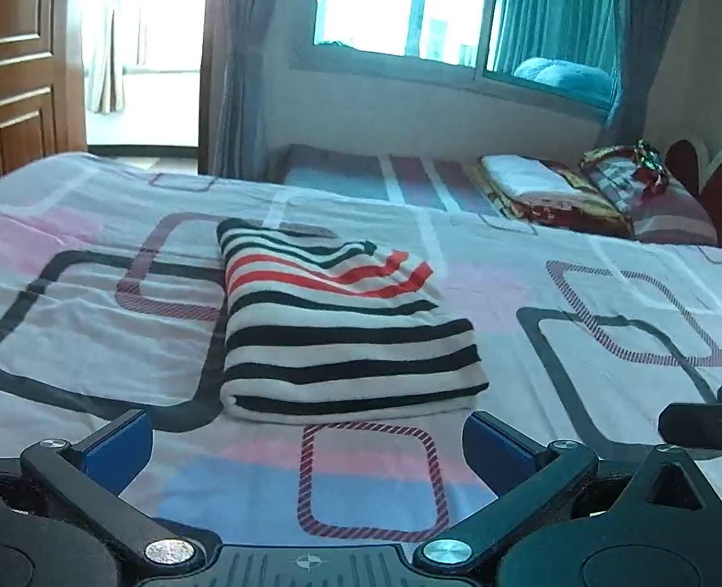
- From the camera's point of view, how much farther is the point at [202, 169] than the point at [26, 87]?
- Around 2.1 feet deeper.
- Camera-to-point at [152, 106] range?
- The depth is 11.0 feet.
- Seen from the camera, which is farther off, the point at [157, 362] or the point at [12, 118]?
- That would be the point at [12, 118].
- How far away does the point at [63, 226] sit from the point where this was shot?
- It's roughly 1.8 feet from the lens.
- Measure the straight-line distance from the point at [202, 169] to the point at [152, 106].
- Best guess: 5.7 feet.
